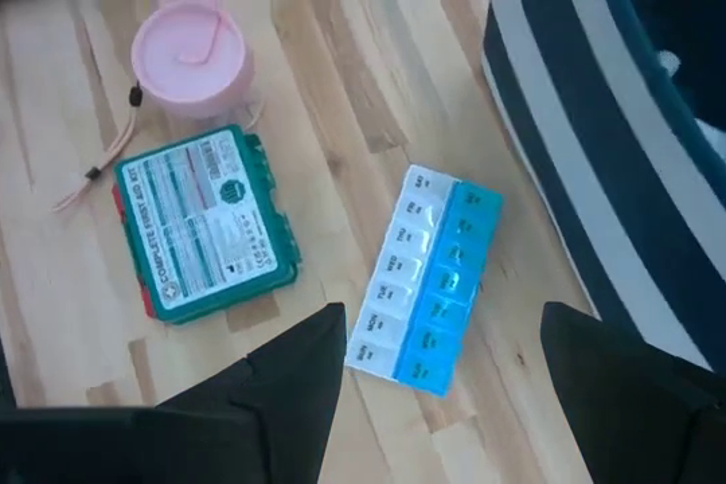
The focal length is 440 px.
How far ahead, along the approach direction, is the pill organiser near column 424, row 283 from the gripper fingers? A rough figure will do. 0.25m.
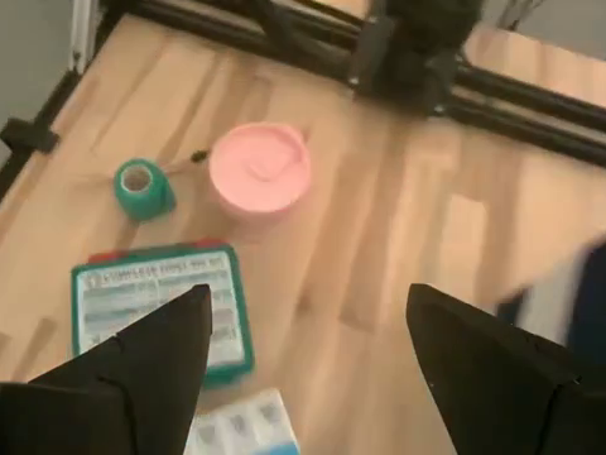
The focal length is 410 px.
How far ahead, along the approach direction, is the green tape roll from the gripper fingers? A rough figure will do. 0.30m.
